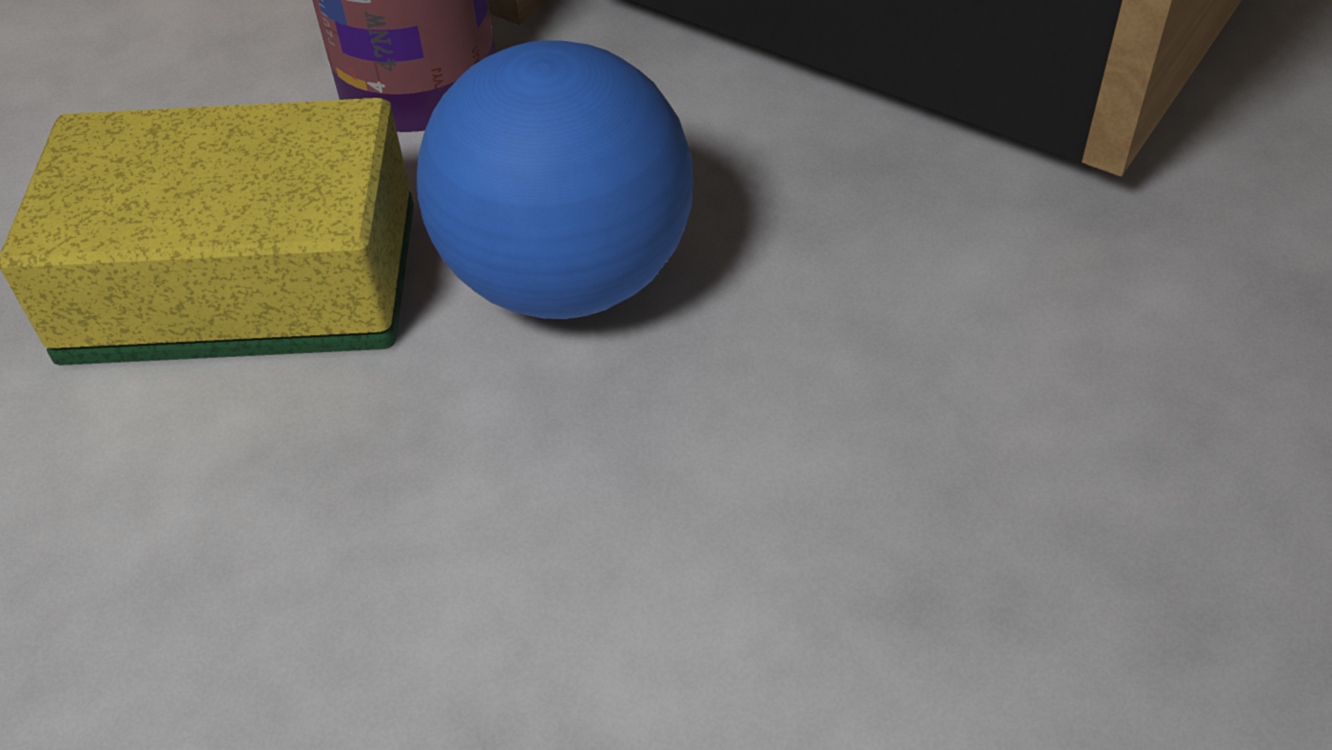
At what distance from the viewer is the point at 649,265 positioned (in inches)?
13.66

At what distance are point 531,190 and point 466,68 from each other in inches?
4.64

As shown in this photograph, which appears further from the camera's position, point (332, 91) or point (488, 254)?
point (332, 91)

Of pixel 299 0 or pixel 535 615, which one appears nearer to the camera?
pixel 535 615

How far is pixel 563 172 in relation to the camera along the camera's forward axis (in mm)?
324

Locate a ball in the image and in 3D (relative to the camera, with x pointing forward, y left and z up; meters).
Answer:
(555, 179), at (0.324, 0.026, 0.047)

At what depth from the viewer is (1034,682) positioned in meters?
0.299

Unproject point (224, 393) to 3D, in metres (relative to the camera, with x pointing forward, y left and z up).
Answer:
(0.363, 0.118, -0.005)

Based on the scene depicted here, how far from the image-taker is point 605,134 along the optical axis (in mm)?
327

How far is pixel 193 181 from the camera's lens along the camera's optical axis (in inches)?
14.13

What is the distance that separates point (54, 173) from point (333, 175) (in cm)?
7.6

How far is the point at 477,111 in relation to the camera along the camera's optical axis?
1.082 feet

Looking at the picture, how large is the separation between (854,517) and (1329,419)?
4.93 inches

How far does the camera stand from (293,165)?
362 mm

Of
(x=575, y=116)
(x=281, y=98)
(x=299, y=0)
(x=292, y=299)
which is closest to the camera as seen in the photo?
(x=575, y=116)

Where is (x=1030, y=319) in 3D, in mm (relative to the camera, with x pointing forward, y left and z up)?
(370, -99, 15)

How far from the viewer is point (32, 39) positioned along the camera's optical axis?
1.556 feet

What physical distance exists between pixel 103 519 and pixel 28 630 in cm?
3.3
